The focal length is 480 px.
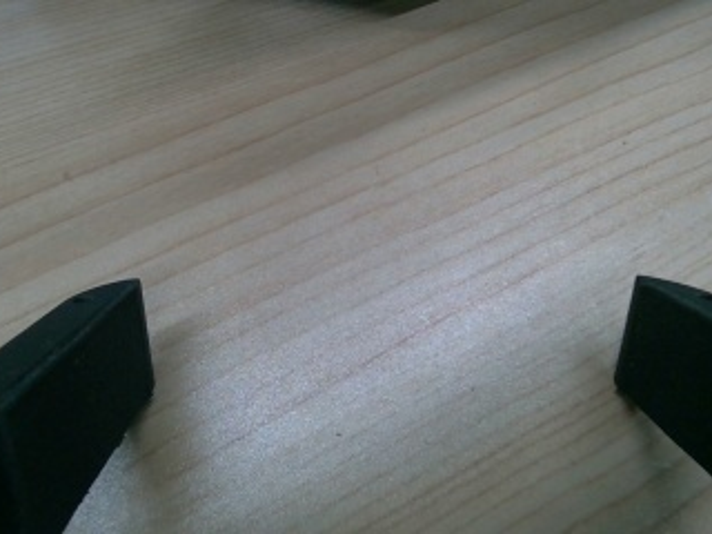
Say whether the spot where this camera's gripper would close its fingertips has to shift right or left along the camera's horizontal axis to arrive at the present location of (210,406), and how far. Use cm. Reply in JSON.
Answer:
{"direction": "left", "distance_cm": 3.8}

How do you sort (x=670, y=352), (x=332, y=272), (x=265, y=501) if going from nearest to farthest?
1. (x=670, y=352)
2. (x=265, y=501)
3. (x=332, y=272)

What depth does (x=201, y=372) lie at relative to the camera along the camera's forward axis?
0.381 ft

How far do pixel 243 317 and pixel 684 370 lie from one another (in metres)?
0.093

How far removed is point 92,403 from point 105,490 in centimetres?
4.5

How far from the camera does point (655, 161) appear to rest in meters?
0.151

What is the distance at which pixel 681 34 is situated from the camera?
0.179m

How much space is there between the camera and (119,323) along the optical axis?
0.259ft

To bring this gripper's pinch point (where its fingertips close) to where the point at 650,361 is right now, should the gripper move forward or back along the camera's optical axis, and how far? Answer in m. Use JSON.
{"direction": "back", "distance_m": 0.026}

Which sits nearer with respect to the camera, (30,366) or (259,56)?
(30,366)

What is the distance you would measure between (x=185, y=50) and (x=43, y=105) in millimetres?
51

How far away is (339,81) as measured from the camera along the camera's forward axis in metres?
0.163

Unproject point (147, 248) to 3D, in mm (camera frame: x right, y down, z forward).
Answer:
(-58, -5, 132)

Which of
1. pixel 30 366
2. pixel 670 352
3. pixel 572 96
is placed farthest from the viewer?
pixel 572 96

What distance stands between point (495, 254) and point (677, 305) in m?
0.056

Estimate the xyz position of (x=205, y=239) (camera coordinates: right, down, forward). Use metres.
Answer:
(-0.042, -0.008, 0.133)

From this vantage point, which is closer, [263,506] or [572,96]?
[263,506]

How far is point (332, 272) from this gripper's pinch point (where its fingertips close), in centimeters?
2.0

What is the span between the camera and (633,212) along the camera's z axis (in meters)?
0.142

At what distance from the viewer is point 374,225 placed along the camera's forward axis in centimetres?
13.7

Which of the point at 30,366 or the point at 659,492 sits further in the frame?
the point at 659,492

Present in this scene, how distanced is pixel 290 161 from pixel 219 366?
6.5 cm

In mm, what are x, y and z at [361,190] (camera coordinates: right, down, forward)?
(1, -23, 143)

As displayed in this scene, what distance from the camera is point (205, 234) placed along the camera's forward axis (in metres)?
0.134

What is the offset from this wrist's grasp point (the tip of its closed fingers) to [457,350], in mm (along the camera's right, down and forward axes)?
(21, 13, 8)

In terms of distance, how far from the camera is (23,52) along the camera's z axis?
6.54 inches

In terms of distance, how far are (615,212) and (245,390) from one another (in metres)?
0.114
